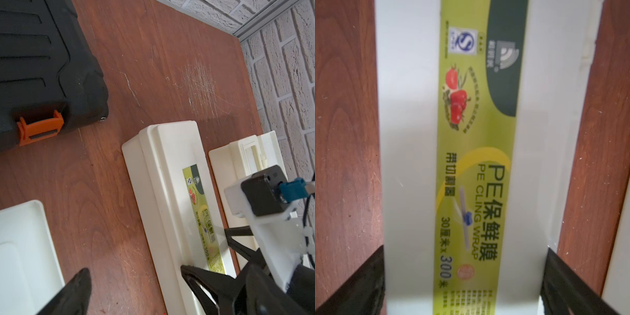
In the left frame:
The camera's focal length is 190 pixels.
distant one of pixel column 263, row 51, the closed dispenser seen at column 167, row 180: pixel column 263, row 51
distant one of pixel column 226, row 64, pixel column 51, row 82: pixel column 226, row 64
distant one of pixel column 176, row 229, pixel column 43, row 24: pixel column 176, row 229
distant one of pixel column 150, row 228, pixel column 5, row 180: pixel column 150, row 228
